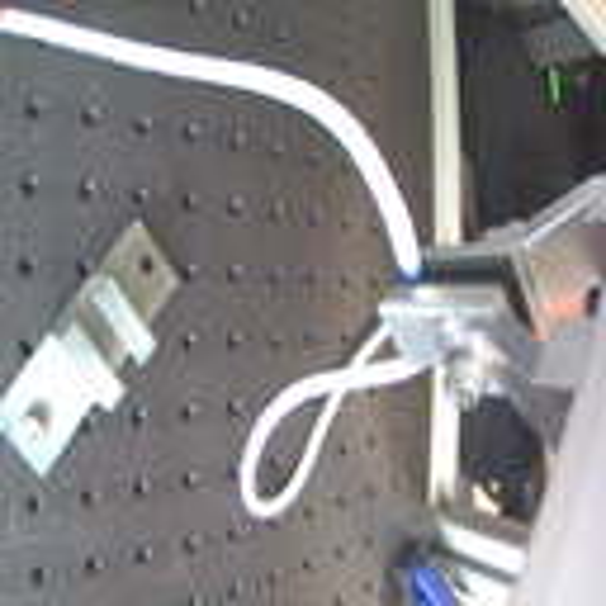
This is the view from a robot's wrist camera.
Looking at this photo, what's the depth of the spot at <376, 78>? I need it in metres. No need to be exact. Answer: 0.31
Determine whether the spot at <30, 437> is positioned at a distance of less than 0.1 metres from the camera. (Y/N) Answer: N
